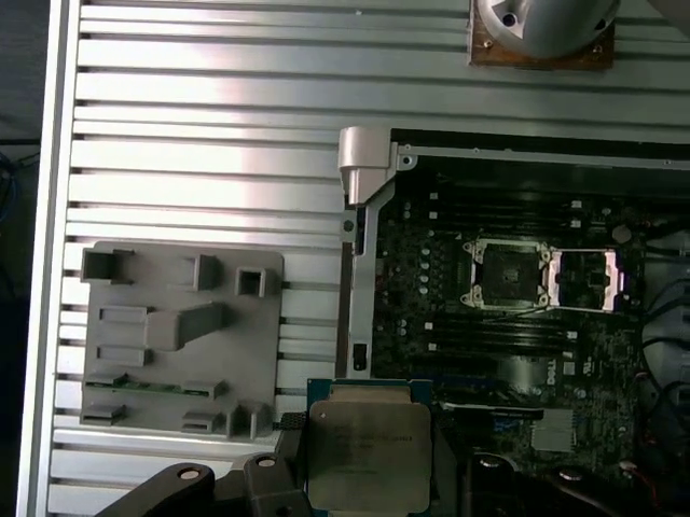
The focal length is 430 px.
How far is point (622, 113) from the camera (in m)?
0.477
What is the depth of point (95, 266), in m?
0.460
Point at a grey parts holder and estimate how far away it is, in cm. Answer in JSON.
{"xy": [185, 317], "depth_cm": 36.2}
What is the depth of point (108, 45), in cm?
49.8
